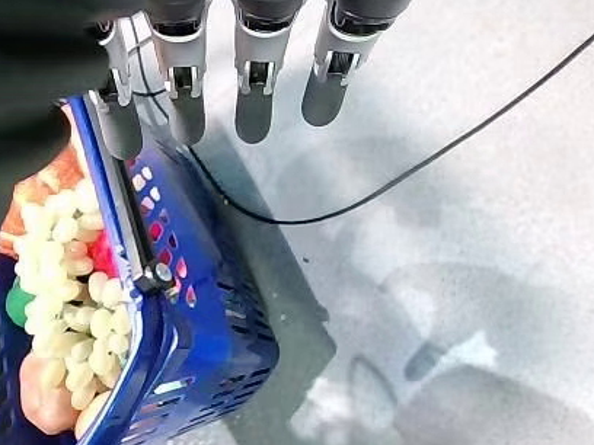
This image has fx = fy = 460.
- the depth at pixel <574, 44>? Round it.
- 61 centimeters.
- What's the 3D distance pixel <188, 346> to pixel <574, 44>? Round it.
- 59 centimeters.
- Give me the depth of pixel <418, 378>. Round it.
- 55 centimeters.
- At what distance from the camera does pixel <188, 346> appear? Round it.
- 25 centimeters.
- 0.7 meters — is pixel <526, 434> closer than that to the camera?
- Yes.
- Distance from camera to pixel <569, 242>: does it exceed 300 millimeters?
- Yes.
